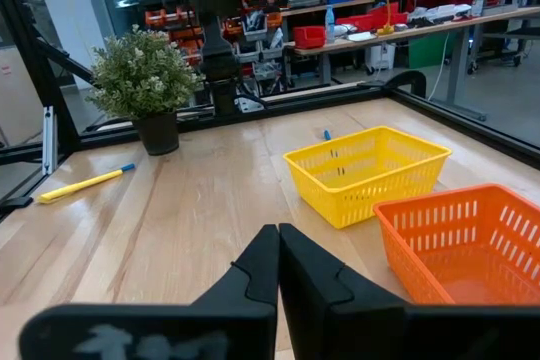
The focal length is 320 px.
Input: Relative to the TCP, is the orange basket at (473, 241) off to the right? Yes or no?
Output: yes
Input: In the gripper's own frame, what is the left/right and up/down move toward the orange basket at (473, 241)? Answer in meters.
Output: You'd move 0.195 meters right and 0.096 meters down.
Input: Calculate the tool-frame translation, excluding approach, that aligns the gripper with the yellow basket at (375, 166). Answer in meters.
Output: Go 0.166 meters right and 0.079 meters down.
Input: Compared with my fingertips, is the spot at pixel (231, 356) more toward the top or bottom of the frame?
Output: The spot at pixel (231, 356) is closer to the bottom edge than the fingertips.
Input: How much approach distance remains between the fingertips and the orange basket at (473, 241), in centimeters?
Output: Estimated 15.4 centimeters.
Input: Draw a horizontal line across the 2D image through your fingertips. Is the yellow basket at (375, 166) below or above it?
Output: The yellow basket at (375, 166) appears above the fingertips in the 2D image.
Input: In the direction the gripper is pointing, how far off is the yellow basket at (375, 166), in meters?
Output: Approx. 0.319 meters.
